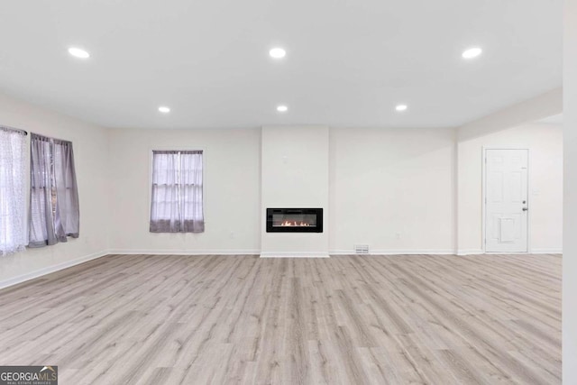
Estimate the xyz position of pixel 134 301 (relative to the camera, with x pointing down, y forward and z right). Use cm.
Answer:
(129, 330, -182)

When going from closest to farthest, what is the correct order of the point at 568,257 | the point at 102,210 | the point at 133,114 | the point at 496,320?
1. the point at 568,257
2. the point at 496,320
3. the point at 133,114
4. the point at 102,210

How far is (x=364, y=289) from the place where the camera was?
372 centimetres

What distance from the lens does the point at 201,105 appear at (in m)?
4.34

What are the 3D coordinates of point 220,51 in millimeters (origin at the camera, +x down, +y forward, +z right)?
(-1340, 2652, -648)

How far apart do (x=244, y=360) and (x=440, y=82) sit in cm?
367

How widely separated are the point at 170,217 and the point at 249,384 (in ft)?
15.8

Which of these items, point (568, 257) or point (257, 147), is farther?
point (257, 147)

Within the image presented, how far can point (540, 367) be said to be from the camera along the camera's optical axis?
6.71 feet

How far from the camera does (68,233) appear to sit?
4.96 metres

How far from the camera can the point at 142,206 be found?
609 centimetres

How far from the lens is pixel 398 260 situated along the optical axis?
17.9 ft

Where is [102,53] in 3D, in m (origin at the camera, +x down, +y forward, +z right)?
(-1.34, 2.69, -1.80)

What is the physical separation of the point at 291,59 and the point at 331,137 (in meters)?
3.38

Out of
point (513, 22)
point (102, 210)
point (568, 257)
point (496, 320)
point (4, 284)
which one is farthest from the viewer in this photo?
point (102, 210)

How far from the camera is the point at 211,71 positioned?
3098 mm

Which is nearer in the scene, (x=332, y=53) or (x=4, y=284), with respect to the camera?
(x=332, y=53)

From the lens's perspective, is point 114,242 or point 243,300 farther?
point 114,242

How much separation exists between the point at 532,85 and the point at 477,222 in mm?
3234

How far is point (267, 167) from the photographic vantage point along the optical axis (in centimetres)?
570

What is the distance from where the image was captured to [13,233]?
396 centimetres

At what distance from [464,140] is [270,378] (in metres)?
5.81

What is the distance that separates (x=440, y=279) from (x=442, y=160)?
2.85 meters
